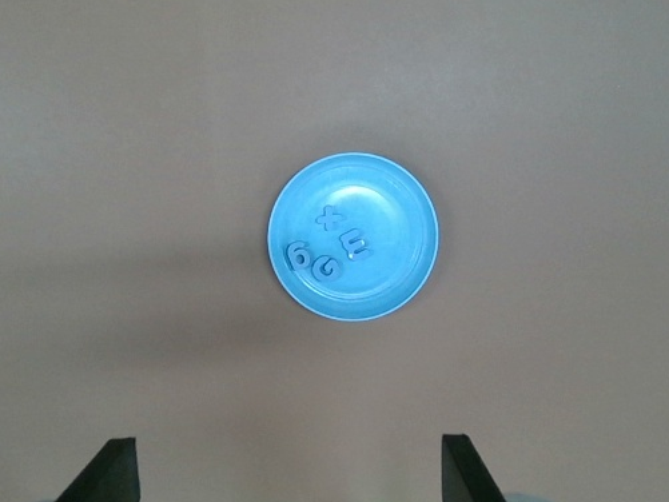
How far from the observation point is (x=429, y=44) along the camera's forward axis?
22.92 inches

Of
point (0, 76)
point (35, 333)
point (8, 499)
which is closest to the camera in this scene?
point (0, 76)

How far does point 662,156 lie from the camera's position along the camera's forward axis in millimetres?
608

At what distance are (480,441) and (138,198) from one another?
53.1cm

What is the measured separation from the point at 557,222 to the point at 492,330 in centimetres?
15.3

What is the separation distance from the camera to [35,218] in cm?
61.4

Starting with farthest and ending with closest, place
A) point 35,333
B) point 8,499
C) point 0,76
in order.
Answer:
point 8,499 → point 35,333 → point 0,76

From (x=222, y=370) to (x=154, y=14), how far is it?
1.407 feet

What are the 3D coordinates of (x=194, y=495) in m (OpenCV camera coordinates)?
(-0.190, 0.331, 0.687)

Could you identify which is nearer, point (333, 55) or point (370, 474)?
point (333, 55)

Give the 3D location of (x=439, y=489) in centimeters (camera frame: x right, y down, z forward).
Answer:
(14.1, 32.0, 68.8)

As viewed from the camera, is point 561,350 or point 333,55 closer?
point 333,55

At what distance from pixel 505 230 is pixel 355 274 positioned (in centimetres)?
18.7

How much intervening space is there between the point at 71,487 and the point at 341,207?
509mm

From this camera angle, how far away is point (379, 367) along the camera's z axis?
0.65 meters

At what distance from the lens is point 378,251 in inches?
24.39

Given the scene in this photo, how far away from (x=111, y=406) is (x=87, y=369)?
58 millimetres

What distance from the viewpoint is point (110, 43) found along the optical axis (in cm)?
57.7

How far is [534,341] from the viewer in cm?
65.0

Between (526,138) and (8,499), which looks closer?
(526,138)

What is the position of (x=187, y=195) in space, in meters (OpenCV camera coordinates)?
(-0.175, -0.066, 0.611)

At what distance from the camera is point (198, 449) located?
0.67 meters

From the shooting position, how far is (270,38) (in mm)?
579
